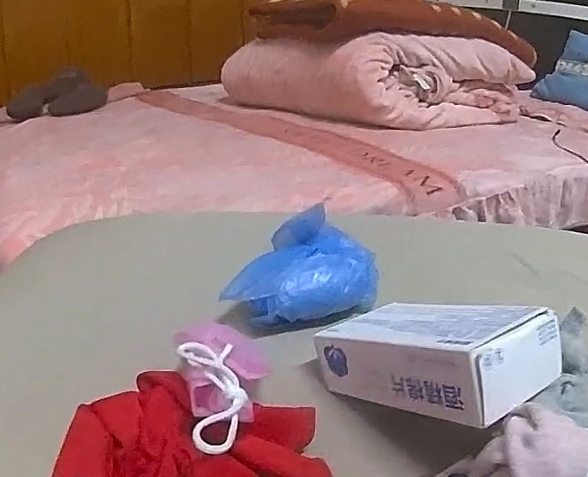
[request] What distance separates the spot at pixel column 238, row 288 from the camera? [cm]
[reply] about 28.5 cm
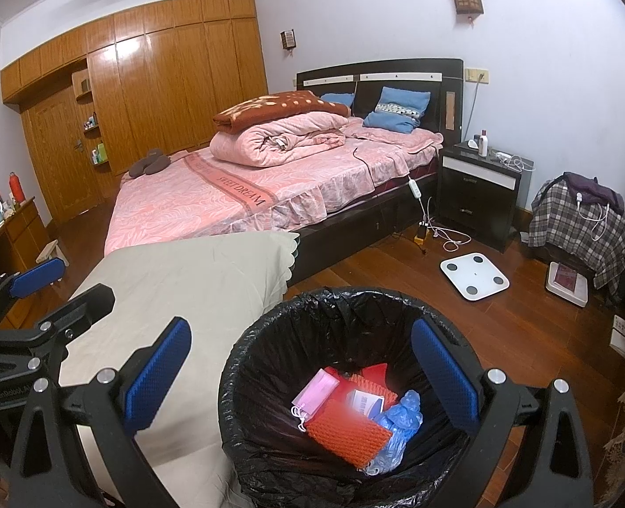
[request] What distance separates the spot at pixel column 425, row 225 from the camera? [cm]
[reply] about 142.8 cm
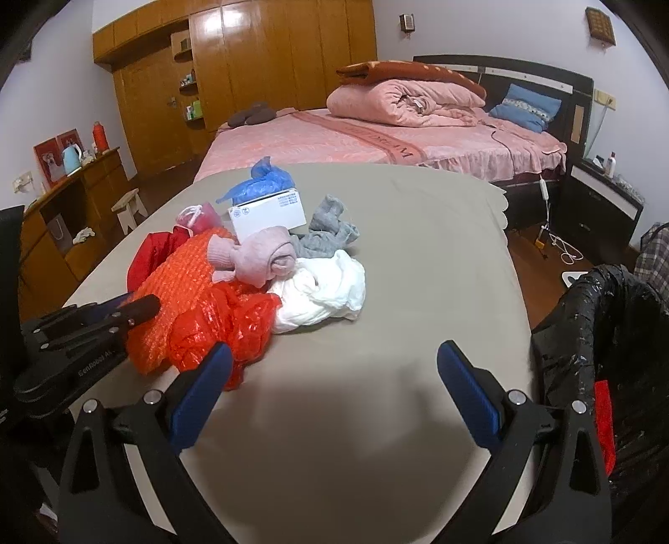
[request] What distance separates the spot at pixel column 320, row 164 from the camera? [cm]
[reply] about 42.1 cm
